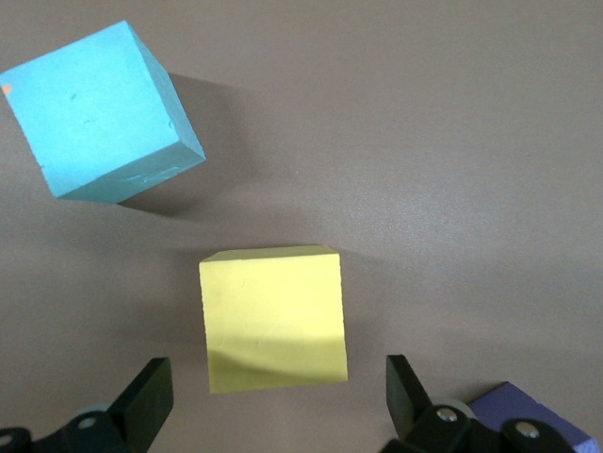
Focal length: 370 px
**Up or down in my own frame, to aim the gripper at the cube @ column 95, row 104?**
Up.

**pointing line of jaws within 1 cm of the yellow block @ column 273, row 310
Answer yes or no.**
No.

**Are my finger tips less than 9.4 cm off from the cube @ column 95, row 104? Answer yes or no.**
No.

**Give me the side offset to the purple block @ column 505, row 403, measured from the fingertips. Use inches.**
5.2 in right.

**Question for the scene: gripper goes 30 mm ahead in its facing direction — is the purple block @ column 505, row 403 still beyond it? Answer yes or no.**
Yes.

